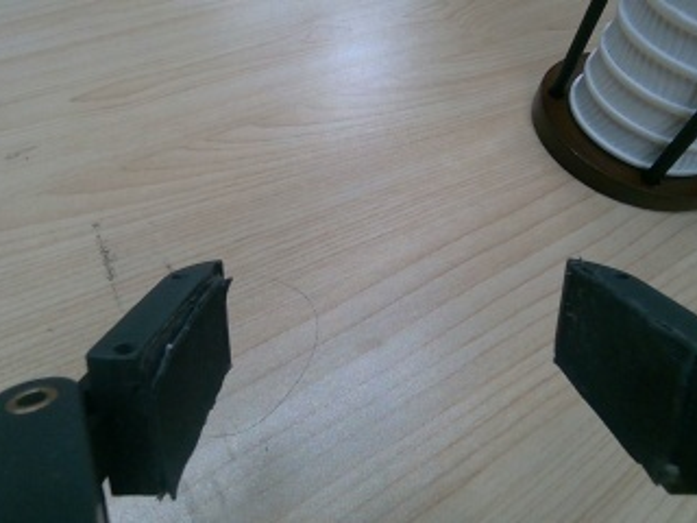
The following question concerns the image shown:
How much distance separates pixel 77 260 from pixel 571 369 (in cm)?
17.1

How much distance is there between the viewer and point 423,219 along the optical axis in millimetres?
202

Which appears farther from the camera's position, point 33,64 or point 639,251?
point 33,64

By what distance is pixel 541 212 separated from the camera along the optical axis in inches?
8.27

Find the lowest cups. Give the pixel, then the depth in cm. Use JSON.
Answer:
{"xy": [682, 88], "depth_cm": 18.3}

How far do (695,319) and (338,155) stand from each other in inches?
6.56

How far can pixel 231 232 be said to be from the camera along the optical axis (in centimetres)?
19.0

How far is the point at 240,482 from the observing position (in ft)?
0.46

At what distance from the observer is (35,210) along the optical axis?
188 mm

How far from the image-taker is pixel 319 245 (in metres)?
0.19

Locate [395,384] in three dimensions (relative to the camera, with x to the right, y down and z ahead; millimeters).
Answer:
(16, 42, 162)

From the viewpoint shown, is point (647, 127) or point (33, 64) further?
point (33, 64)

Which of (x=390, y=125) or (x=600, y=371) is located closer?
(x=600, y=371)

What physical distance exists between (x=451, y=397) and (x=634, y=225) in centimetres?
12.3

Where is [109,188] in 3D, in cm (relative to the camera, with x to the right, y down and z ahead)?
(-10.1, -3.1, 19.7)

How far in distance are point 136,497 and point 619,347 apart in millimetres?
133

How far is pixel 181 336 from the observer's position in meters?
0.07

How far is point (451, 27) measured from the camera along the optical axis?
0.28 m
